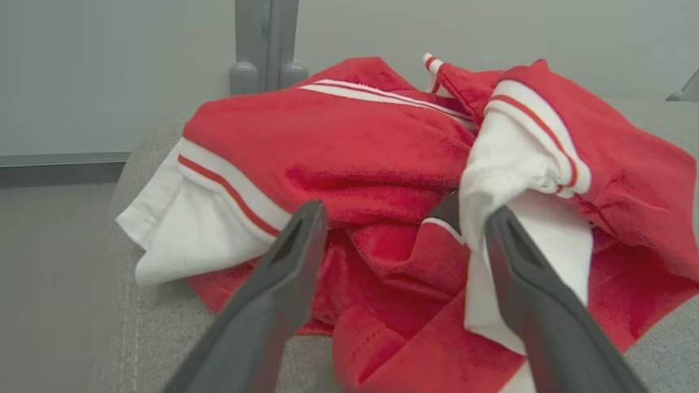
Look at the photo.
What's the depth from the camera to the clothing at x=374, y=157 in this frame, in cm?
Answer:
~15.8 centimeters
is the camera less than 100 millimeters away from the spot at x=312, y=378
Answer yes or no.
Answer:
No
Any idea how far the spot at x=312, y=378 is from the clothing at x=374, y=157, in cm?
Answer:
~9.9 centimeters
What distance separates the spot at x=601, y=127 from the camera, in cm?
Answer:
~15.0 centimeters
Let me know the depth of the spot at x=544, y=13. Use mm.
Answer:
~633 millimeters
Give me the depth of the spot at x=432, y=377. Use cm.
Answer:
~13.4 centimeters
